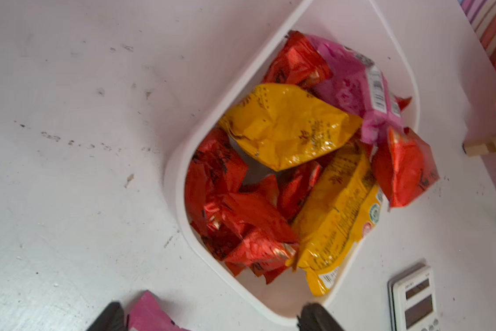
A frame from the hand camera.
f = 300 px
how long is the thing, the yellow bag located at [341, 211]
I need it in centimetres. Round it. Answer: 9 centimeters
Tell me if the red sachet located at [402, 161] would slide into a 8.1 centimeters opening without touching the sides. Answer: yes
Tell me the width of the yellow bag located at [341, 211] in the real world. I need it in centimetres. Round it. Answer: 5 centimeters
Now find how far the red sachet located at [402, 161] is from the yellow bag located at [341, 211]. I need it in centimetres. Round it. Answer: 5 centimeters
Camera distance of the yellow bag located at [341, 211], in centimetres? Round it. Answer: 22 centimeters
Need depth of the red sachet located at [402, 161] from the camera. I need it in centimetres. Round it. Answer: 21 centimeters
